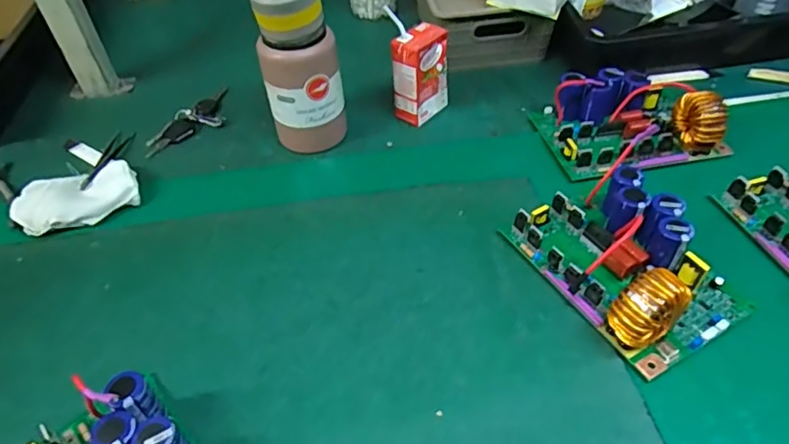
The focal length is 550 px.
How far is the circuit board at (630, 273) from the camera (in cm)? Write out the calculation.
Endpoints: (556, 191), (707, 344)
Physical span ≈ 19.7 cm
Apparent span = √((707 − 556)² + (344 − 191)²) = 215 px
Distance from the camera = focal length × physical span ÷ apparent span = 550 × 19.7 ÷ 215 = 50.4 cm
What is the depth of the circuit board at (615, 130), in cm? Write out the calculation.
Endpoints: (536, 132), (724, 101)
Physical span ≈ 22.4 cm
Apparent span = √((724 − 536)² + (132 − 101)²) = 191 px
Distance from the camera = focal length × physical span ÷ apparent span = 550 × 22.4 ÷ 191 = 64.5 cm
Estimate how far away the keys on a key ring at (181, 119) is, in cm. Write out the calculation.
Endpoints: (145, 157), (227, 88)
Physical span ≈ 14.3 cm
Apparent span = √((227 − 145)² + (157 − 88)²) = 107 px
Distance from the camera = focal length × physical span ÷ apparent span = 550 × 14.3 ÷ 107 = 73.5 cm
